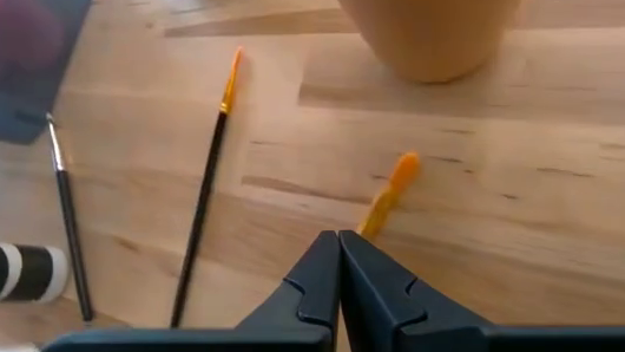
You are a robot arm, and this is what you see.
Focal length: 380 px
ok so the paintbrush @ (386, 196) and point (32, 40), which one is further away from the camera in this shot Point (32, 40).
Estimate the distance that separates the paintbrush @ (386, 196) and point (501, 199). Best guess: 4.8 centimeters.
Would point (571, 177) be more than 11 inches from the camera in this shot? No
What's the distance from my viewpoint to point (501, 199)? 15.9 centimeters.
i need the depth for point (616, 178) The camera is 14.6 centimeters from point (616, 178).
